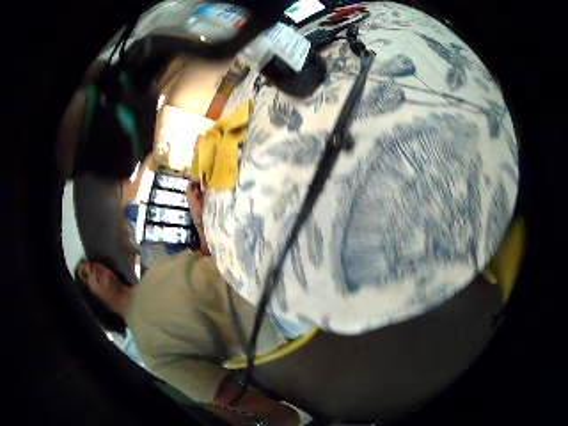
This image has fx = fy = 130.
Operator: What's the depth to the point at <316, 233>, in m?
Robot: roughly 0.091 m
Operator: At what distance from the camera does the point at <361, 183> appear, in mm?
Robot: roughly 74 mm
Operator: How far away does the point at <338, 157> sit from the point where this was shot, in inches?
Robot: roughly 3.4 in
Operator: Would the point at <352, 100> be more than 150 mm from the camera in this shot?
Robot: no
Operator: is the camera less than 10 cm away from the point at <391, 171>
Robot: yes
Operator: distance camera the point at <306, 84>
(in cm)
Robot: roughly 10.5 cm
